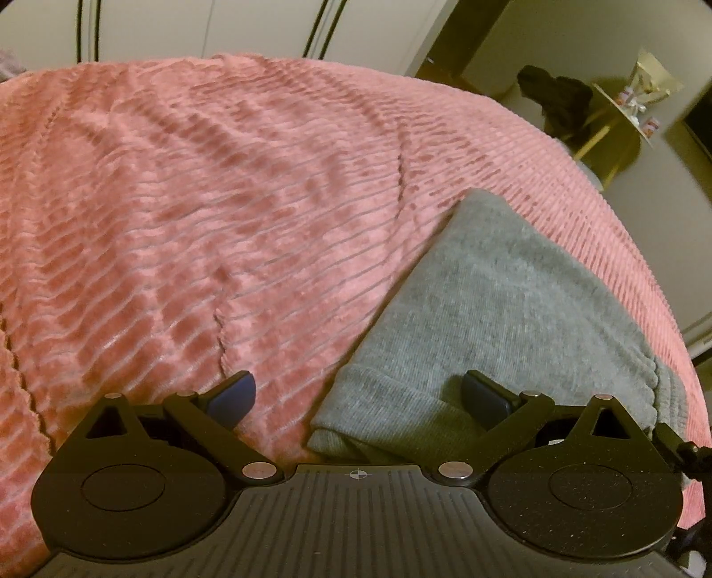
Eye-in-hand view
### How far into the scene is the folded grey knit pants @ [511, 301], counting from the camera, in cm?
19.9 cm

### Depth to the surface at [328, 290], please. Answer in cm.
19.9 cm

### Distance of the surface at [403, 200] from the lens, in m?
0.264 m

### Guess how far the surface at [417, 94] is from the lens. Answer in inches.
16.1 in

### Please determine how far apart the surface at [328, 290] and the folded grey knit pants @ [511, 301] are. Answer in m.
0.116 m

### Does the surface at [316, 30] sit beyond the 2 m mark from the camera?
no

